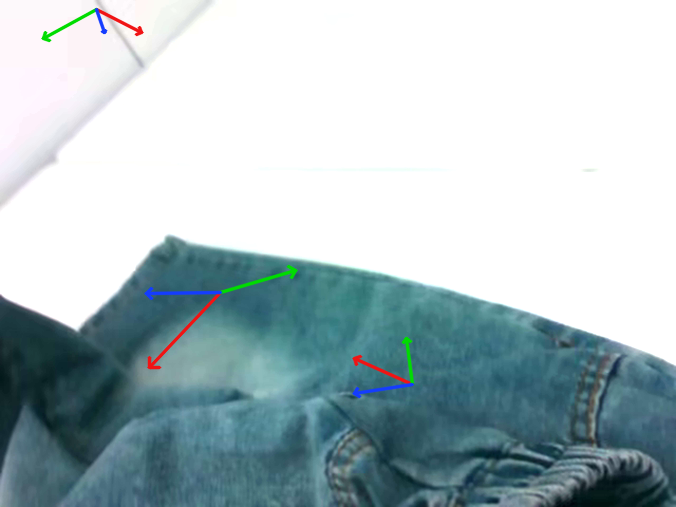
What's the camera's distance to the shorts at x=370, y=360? Approx. 35 centimeters
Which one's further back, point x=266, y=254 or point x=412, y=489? Point x=266, y=254
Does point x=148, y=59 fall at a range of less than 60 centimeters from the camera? No
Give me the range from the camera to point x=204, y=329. Approx. 44 centimeters
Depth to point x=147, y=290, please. Approx. 50 centimeters
